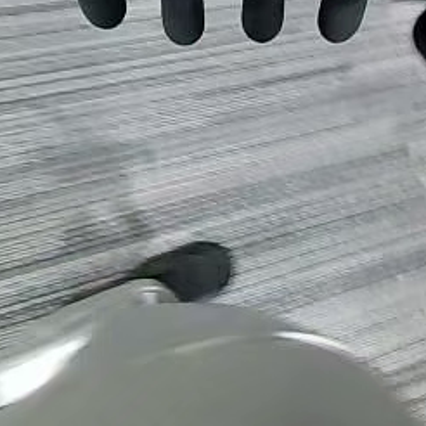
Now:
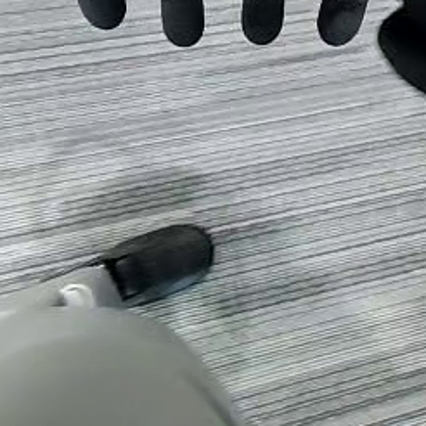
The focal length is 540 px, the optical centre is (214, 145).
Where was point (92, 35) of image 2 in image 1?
[89, 58]
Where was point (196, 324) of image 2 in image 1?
hidden
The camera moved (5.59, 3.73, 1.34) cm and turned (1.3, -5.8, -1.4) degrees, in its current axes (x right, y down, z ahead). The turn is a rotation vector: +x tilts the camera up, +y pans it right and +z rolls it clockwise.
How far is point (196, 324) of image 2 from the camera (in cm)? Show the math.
In image 1: hidden, so can't triangulate
Depth: about 52.6 cm
